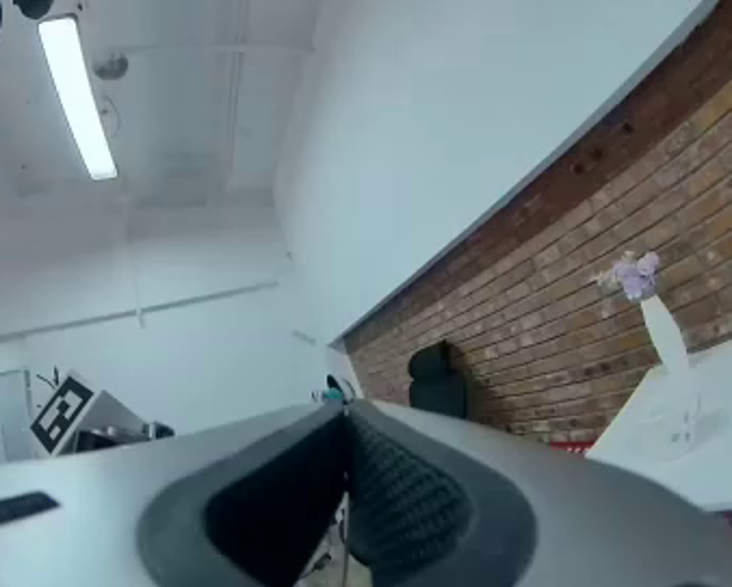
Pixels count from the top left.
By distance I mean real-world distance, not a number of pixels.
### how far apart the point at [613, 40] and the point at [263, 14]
1964 millimeters.

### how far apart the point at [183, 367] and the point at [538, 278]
2539 millimeters.

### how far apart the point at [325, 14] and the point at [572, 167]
1753 millimeters.

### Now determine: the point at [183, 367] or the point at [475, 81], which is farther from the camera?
The point at [183, 367].

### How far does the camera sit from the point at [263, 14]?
1536 millimeters.

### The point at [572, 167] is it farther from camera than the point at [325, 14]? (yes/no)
No.

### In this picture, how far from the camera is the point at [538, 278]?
1122 millimeters.

